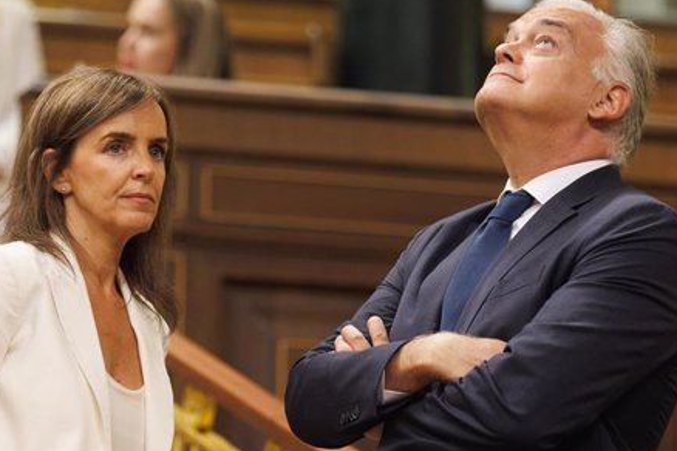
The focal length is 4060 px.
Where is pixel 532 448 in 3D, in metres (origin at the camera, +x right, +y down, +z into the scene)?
(0.28, 0.33, 5.94)

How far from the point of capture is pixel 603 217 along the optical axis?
635 centimetres

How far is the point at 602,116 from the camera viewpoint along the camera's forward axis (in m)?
6.81

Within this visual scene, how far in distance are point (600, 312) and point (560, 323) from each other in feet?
0.24

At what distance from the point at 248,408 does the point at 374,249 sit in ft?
12.5

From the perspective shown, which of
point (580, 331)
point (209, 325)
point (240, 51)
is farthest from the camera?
point (240, 51)

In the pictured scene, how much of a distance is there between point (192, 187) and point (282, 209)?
293mm

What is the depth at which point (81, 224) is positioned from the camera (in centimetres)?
658

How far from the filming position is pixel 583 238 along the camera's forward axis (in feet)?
20.7

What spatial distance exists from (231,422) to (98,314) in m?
5.07

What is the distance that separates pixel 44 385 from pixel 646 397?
36.7 inches

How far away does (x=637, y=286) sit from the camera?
6.18 metres

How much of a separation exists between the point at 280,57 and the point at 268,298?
500 cm

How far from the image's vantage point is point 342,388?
6353 millimetres

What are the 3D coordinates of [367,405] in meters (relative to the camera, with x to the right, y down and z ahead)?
(0.04, 0.28, 6.27)

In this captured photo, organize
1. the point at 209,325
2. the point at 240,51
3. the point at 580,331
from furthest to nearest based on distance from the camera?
the point at 240,51
the point at 209,325
the point at 580,331

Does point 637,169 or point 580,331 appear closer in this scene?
point 580,331

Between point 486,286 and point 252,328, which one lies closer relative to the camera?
point 486,286

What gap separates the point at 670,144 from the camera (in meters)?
12.7

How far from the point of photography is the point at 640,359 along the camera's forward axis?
20.1 feet

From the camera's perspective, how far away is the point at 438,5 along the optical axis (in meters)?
13.8

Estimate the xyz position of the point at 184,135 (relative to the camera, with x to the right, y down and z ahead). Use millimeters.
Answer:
(-462, -272, 12182)

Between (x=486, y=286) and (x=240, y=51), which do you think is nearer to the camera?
(x=486, y=286)
